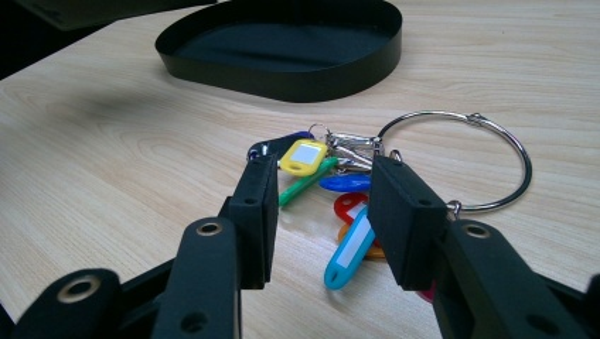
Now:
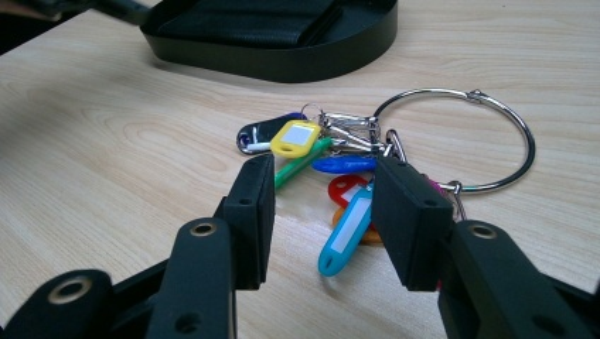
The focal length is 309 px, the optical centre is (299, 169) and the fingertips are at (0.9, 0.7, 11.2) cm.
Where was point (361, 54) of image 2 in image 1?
[367, 76]
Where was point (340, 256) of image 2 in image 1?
[345, 270]
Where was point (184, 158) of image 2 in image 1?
[196, 173]
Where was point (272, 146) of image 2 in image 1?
[281, 164]
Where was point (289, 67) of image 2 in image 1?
[298, 87]
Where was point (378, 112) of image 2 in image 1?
[382, 133]
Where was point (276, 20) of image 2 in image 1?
[287, 43]
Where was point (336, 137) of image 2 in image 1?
[342, 157]
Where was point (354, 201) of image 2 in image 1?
[359, 218]
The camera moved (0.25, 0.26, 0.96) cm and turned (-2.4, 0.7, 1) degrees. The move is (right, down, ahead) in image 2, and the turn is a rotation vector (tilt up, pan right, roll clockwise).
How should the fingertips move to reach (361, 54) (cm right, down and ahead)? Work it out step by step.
In image 1: (367, 76)
Lens distortion: small
Corrected for the turn = (367, 76) rotated by (2.4, -0.7, -1) degrees = (362, 61)
Disparity in y = 61 - 54 = 7 px, too small to triangulate
Depth: about 24.0 cm
Right of the camera = (x - centre x) * depth / focal length = (361 - 299) * 24.0 / 309 = 4.8 cm
Down from the camera = (y - centre y) * depth / focal length = (54 - 169) * 24.0 / 309 = -8.9 cm
Offset = (right, down, depth) - fingertips = (4.8, -8.9, 24.0) - (0.9, 0.7, 11.2) = (3.9, -9.6, 12.8) cm
Between the fingers? no
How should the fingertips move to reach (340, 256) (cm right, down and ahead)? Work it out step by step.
In image 1: (345, 270)
Lens distortion: small
Corrected for the turn = (345, 270) rotated by (2.4, -0.7, -1) degrees = (342, 255)
Disparity in x = 342 - 340 = 2 px, too small to triangulate
Depth: about 13.2 cm
Right of the camera = (x - centre x) * depth / focal length = (340 - 299) * 13.2 / 309 = 1.8 cm
Down from the camera = (y - centre y) * depth / focal length = (256 - 169) * 13.2 / 309 = 3.7 cm
Offset = (right, down, depth) - fingertips = (1.8, 3.7, 13.2) - (0.9, 0.7, 11.2) = (0.9, 3.0, 2.0) cm
Between the fingers? no
